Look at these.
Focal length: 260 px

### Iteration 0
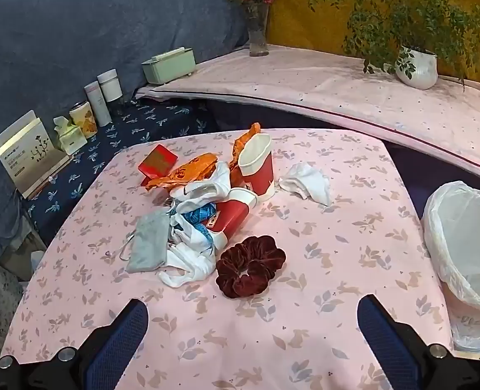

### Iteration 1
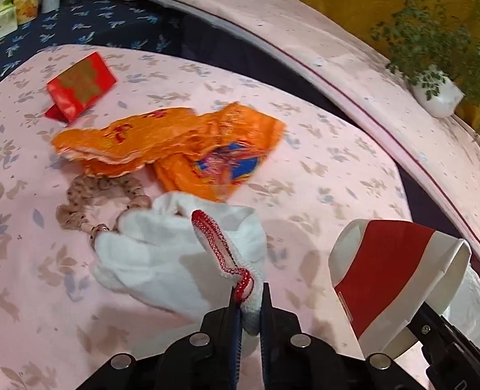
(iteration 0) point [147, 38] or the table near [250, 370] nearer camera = The table near [250, 370].
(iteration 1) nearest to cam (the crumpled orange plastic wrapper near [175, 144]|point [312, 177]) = The crumpled orange plastic wrapper near [175, 144].
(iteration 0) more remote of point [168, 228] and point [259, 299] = Point [168, 228].
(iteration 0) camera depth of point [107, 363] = 6.6 cm.
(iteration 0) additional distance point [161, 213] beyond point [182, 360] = 14.1 cm.
